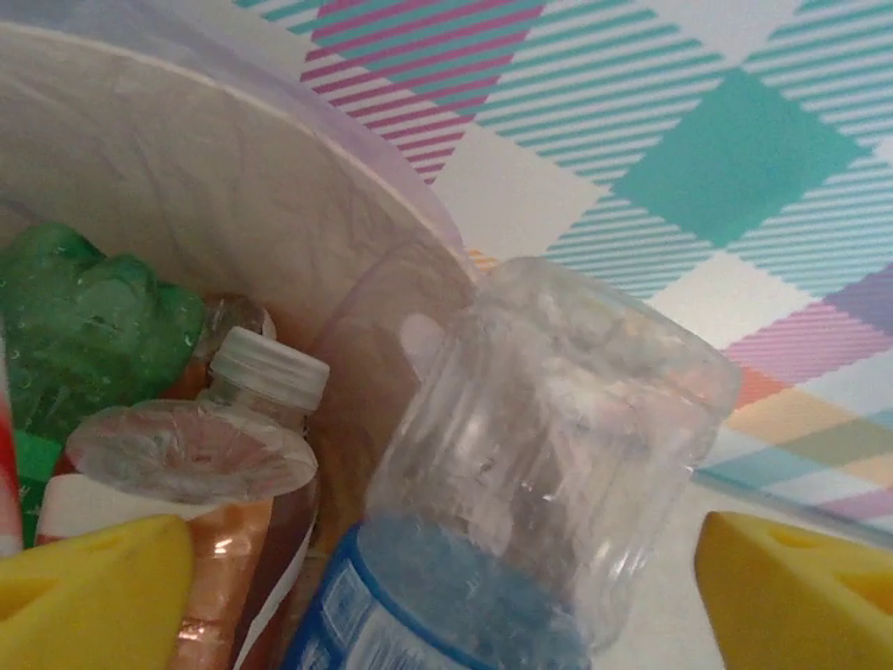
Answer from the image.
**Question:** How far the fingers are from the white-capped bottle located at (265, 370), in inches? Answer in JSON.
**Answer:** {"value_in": 4.1}

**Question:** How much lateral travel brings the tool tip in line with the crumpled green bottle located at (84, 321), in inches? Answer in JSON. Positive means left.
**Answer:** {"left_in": 4.1}

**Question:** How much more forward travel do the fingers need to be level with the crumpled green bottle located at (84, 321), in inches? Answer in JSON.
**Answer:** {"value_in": 3.0}

